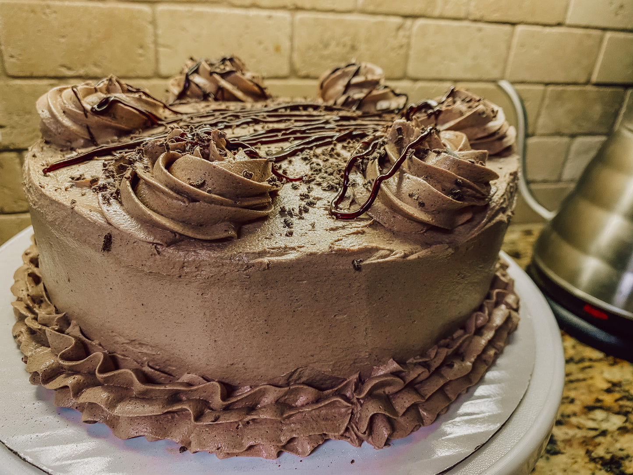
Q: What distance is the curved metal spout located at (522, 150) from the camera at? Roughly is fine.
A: 17 in
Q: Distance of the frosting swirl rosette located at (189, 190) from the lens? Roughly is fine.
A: 10 in
